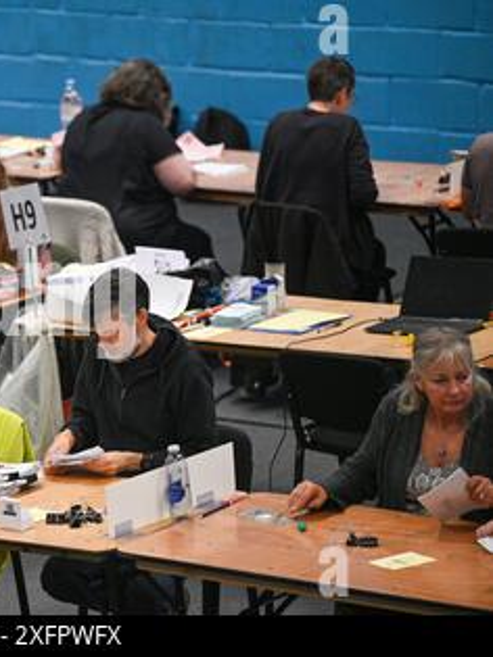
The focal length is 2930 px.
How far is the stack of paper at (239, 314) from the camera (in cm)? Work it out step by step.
Endpoints: (210, 316), (263, 316)
Physical span ≈ 19.1 cm
Span in pixels = 263 - 210 = 53 px
Distance from the camera = focal length · physical span / span in pixels = 2930 · 19.1 / 53 = 1055.9 cm
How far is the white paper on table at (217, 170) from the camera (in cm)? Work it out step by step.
Endpoints: (193, 167), (247, 170)
Physical span ≈ 25.6 cm
Span in pixels = √((247 - 193)² + (170 - 167)²) = 54 px
Distance from the camera = focal length · physical span / span in pixels = 2930 · 25.6 / 54 = 1389.0 cm
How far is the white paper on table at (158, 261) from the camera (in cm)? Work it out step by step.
Endpoints: (134, 256), (190, 262)
Physical span ≈ 21.0 cm
Span in pixels = √((190 - 134)² + (262 - 256)²) = 56 px
Distance from the camera = focal length · physical span / span in pixels = 2930 · 21.0 / 56 = 1098.8 cm
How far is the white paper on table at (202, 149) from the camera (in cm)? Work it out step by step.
Endpoints: (175, 139), (221, 157)
Physical span ≈ 23.9 cm
Span in pixels = √((221 - 175)² + (157 - 139)²) = 49 px
Distance from the camera = focal length · physical span / span in pixels = 2930 · 23.9 / 49 = 1429.1 cm
